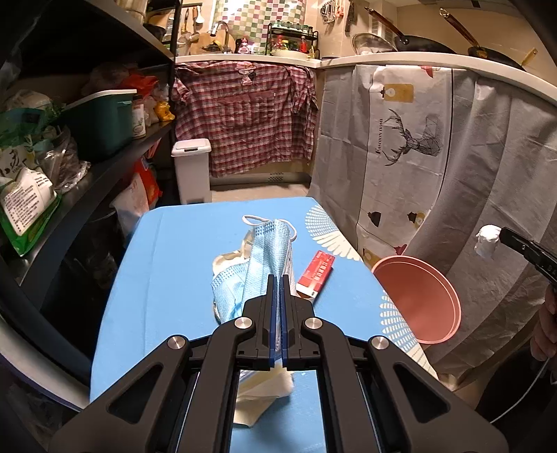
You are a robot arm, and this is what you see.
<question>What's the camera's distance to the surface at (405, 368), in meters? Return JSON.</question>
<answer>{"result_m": 0.050}</answer>
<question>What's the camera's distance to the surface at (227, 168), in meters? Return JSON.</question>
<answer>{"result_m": 1.190}</answer>
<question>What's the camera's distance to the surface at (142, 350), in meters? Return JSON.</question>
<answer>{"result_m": 0.206}</answer>
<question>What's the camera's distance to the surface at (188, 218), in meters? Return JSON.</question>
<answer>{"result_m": 0.466}</answer>
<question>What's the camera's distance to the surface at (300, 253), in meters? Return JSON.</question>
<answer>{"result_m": 0.409}</answer>
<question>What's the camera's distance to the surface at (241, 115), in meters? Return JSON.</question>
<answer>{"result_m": 1.054}</answer>
